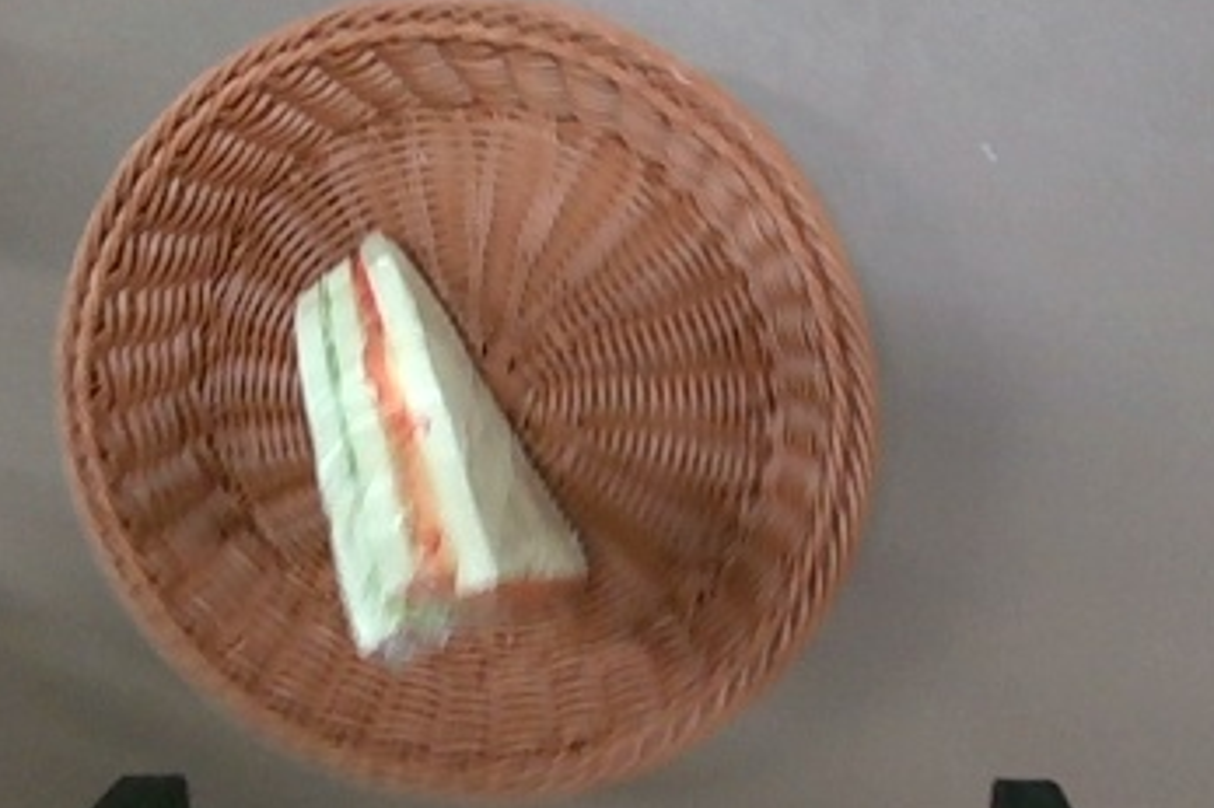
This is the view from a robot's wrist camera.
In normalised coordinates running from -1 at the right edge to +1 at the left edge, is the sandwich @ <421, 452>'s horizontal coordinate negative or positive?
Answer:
positive
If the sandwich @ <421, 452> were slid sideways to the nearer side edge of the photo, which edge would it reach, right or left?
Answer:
left
